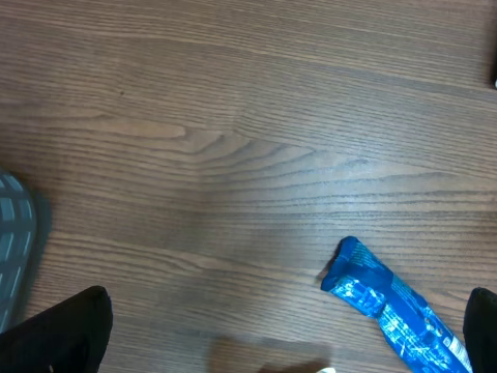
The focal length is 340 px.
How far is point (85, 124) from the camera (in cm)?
33.6
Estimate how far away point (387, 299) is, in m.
0.310
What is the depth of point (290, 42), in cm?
34.9
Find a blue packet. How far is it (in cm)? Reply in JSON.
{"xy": [359, 280], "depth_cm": 30.7}
